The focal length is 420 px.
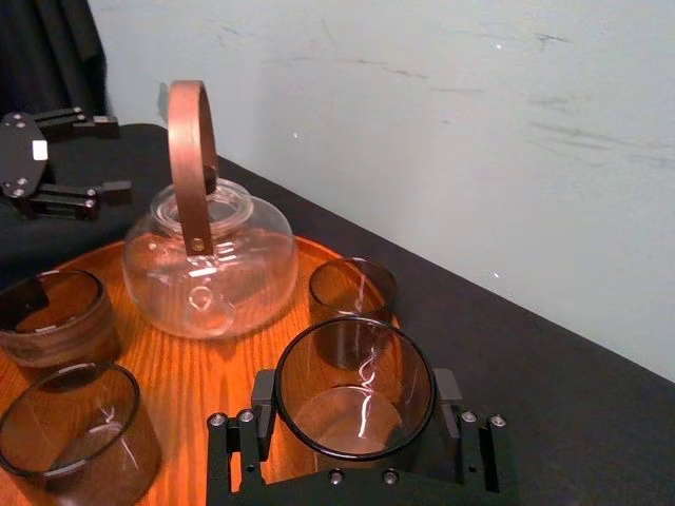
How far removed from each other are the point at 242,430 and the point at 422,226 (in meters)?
0.34

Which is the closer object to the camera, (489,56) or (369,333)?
(369,333)

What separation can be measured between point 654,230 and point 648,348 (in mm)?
102

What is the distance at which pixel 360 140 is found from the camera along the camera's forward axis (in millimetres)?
462

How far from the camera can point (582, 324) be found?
14.35 inches

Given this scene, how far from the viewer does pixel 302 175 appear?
55.4cm

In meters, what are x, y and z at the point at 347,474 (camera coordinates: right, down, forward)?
(0.002, 0.064, 0.123)

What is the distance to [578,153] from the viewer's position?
1.036ft

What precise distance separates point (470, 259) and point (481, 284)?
2.7 centimetres

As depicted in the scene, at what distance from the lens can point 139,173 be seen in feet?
1.97

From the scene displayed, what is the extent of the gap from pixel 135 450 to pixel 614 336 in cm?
36.8

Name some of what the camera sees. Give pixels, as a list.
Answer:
- glass (355, 383)

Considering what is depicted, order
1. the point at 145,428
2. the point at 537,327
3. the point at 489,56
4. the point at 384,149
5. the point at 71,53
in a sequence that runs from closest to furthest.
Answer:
the point at 145,428 < the point at 489,56 < the point at 537,327 < the point at 384,149 < the point at 71,53

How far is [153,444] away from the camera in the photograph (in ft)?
0.79

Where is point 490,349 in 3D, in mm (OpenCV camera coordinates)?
(125, 74, 342)

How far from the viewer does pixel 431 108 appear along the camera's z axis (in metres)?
0.39

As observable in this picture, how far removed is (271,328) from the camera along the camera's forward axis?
1.141 feet

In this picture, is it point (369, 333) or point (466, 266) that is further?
point (466, 266)
